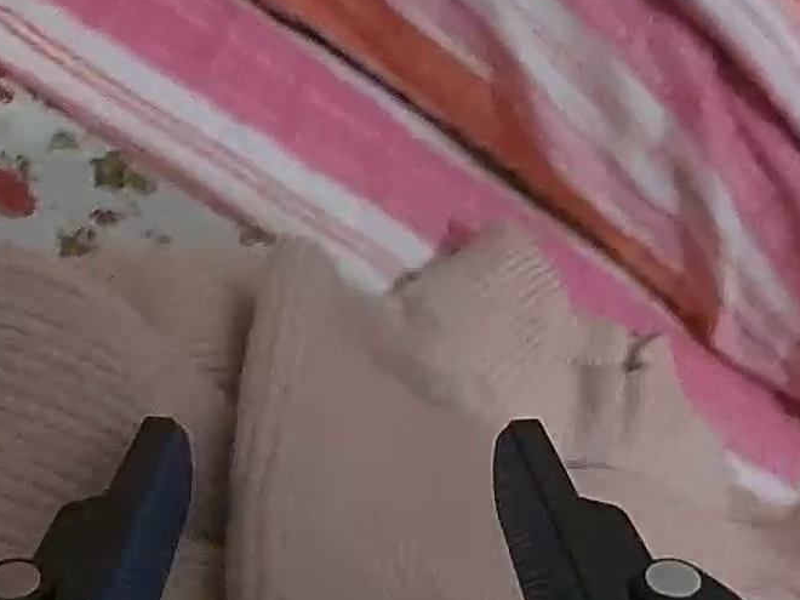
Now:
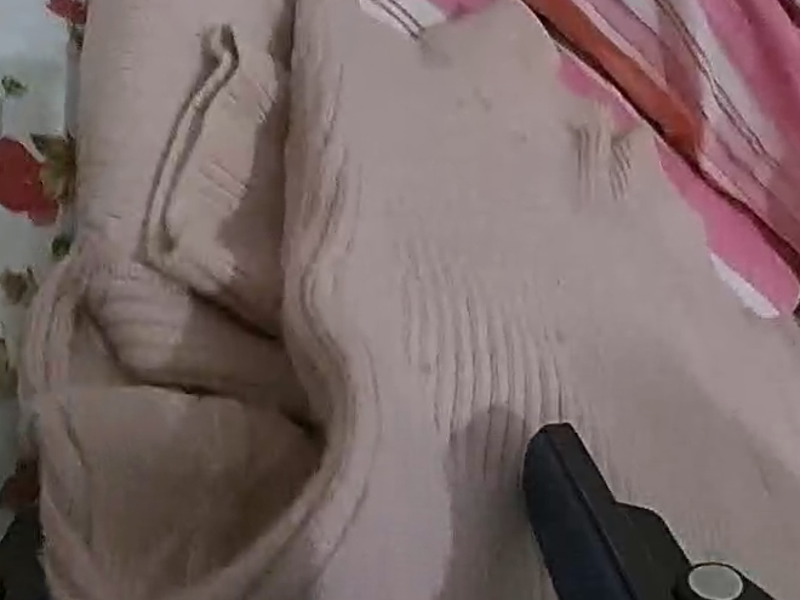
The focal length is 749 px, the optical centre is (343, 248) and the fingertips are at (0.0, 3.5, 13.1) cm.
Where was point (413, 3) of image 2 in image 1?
[395, 237]
